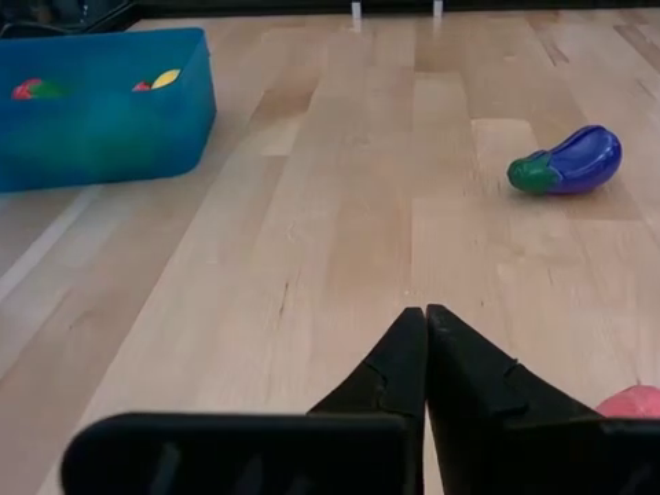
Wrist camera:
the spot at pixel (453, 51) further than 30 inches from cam nope
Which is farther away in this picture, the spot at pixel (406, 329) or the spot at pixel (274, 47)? the spot at pixel (274, 47)
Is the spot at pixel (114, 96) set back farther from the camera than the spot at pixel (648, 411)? yep
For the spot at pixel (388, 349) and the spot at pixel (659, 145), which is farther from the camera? the spot at pixel (659, 145)
